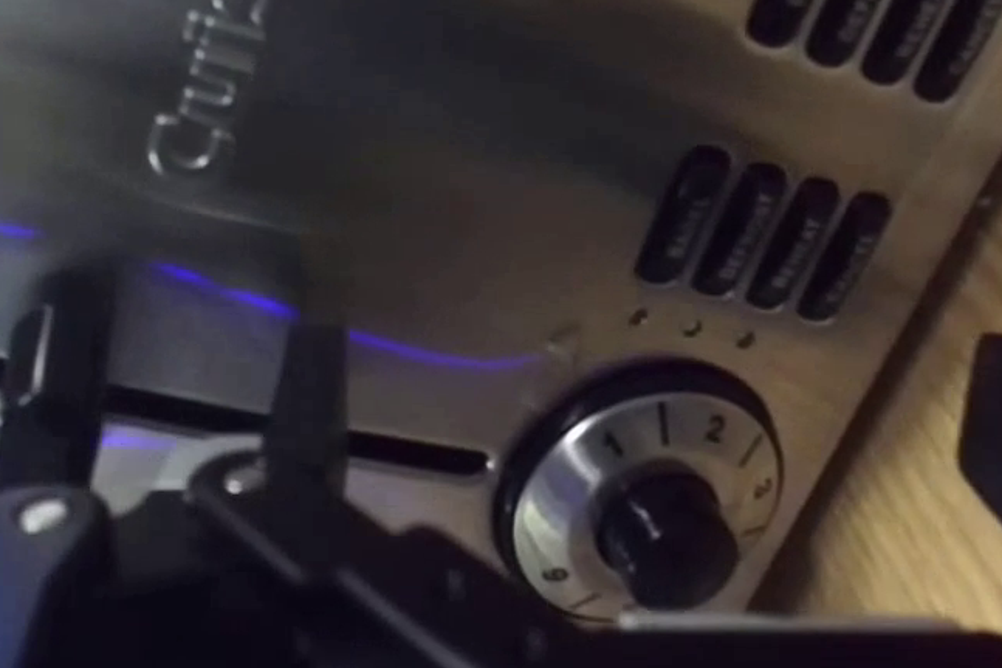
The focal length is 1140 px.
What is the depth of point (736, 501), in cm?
18.9
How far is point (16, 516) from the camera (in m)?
0.105
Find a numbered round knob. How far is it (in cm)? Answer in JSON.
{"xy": [638, 502], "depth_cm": 17.7}
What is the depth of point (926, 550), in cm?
19.1
